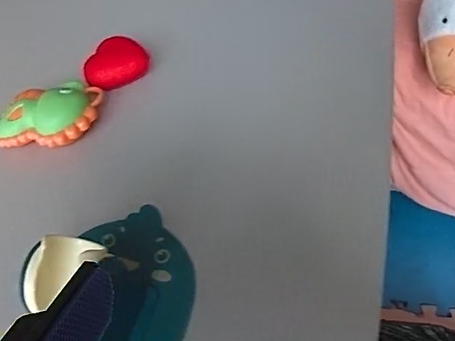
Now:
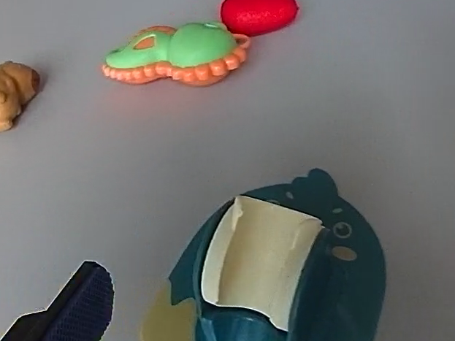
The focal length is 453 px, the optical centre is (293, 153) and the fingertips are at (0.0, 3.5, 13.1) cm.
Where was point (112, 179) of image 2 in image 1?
out of view
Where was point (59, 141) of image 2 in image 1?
out of view
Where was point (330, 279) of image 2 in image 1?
[146, 298]
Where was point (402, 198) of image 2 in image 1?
[216, 224]
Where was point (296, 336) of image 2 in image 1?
out of view
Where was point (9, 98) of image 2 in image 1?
out of view
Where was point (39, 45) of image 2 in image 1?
out of view
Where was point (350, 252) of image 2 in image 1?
[167, 274]
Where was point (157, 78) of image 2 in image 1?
[28, 142]
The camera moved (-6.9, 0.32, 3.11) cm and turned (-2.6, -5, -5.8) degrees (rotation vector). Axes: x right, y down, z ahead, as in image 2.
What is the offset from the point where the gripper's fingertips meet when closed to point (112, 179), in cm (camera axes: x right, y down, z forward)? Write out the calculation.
Same point in image 1: out of view, so can't triangulate
Depth ≈ 19.8 cm
Right of the camera ≈ -8.5 cm
Down from the camera ≈ 1.2 cm
Offset = (right, down, depth) − fingertips = (-8.5, 1.2, 19.8) − (0.0, 3.5, 13.1) = (-8.5, -2.3, 6.7) cm
Between the fingers? no
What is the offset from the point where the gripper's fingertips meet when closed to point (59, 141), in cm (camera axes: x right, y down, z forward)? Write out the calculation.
Same point in image 1: out of view, so can't triangulate
Depth ≈ 21.3 cm
Right of the camera ≈ -12.2 cm
Down from the camera ≈ -0.6 cm
Offset = (right, down, depth) − fingertips = (-12.2, -0.6, 21.3) − (0.0, 3.5, 13.1) = (-12.2, -4.1, 8.2) cm
Between the fingers? no
